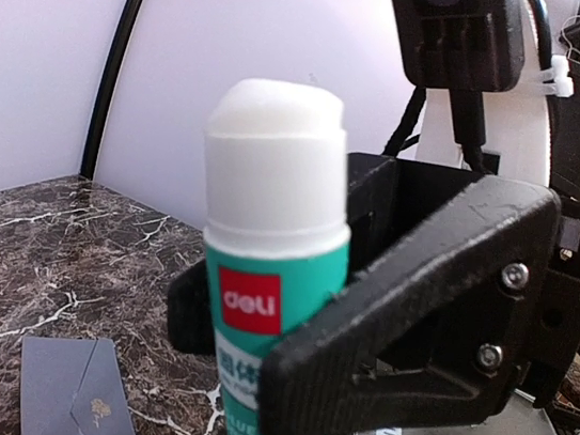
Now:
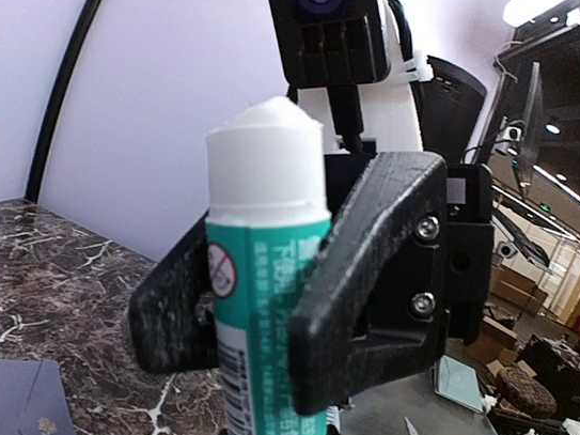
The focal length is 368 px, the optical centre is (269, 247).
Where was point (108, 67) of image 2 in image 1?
[162, 42]
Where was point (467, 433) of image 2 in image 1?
[525, 425]
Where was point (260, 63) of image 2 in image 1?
[320, 35]
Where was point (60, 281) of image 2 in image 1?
[117, 257]
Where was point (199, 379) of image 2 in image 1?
hidden
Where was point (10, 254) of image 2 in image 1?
[64, 231]
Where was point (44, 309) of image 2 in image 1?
[100, 286]
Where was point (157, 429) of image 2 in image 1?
[216, 412]
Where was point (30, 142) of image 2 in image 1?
[84, 119]
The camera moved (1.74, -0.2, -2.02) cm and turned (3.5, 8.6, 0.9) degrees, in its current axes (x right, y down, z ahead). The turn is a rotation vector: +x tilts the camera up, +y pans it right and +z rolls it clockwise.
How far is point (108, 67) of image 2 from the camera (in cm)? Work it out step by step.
Match in image 1: (162, 42)
Lens distortion: too large to triangulate
Depth by eye ≈ 77.6 cm
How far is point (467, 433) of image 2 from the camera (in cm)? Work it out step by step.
Match in image 1: (525, 425)
Lens distortion: too large to triangulate
Depth by eye ≈ 55.2 cm
